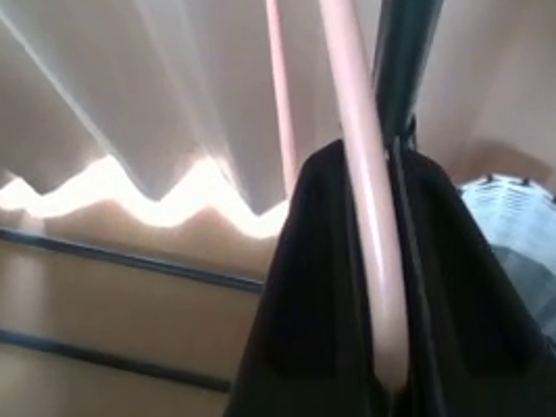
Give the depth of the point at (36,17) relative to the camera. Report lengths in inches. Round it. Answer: 23 inches.
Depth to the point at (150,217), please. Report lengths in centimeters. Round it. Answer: 106 centimeters.
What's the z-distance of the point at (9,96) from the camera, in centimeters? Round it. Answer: 77 centimeters.
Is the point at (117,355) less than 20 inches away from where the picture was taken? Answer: Nope.
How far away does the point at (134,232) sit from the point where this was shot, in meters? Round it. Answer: 1.06 meters.
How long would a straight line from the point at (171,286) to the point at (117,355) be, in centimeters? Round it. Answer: 12 centimeters.
